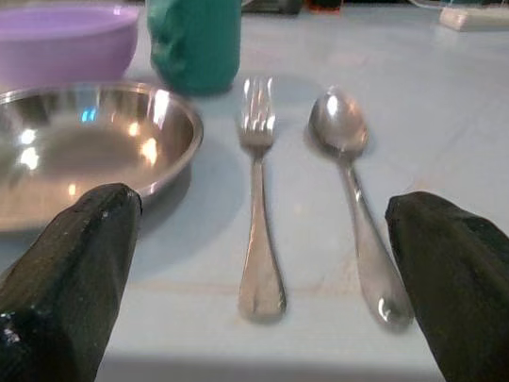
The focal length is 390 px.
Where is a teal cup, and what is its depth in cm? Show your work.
Pixel: (193, 28)
Opposite edges: (149, 33), (240, 33)
Apparent span = 240 − 149 = 91 px
Actual span ≈ 7.4 cm
Distance from the camera = focal length × actual span ÷ apparent span = 390 × 7.4 ÷ 91 = 31.7 cm
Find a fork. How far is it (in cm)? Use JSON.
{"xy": [256, 198], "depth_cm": 21.7}
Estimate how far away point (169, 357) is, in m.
0.139
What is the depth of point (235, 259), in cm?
17.7
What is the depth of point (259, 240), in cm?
18.9
